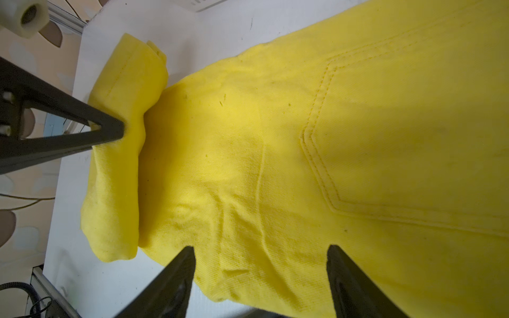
How far above or below the gripper's pointing line is the stitched back pocket at 399,154 in the wrist camera image? Write numbers in words. Up four centimetres.
left/right distance from the fingertips to the stitched back pocket at 399,154
Write numbers in words. Right nine centimetres.
Along the direction of approach, how far does the stitched back pocket at 399,154 lie ahead of the tips? Write numbers in words. Four centimetres.
